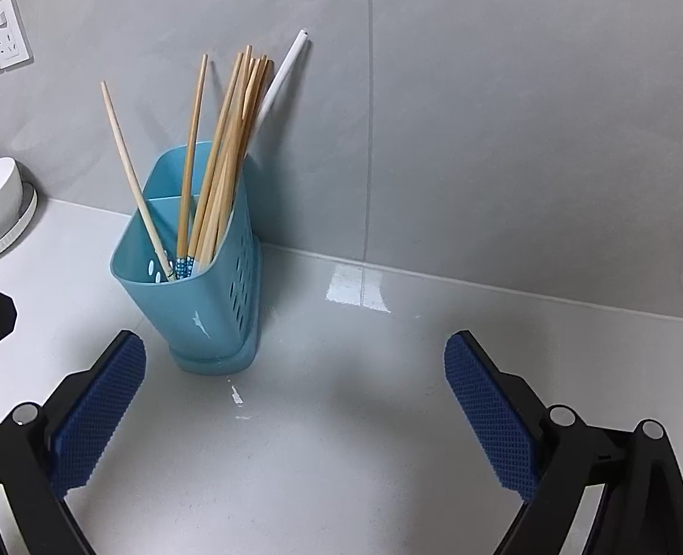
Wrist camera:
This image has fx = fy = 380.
The distance from the camera to the spot at (143, 213) is 251 millimetres.
The estimated depth of the spot at (453, 429) from the camera is 281 millimetres.
Relative to the camera, the spot at (475, 332) sits at a depth of 335 millimetres.
The distance from the camera to the spot at (461, 391) is 106 millimetres.
Comparing the spot at (498, 219) and the spot at (339, 302), the smaller distance from the camera belongs to the spot at (498, 219).
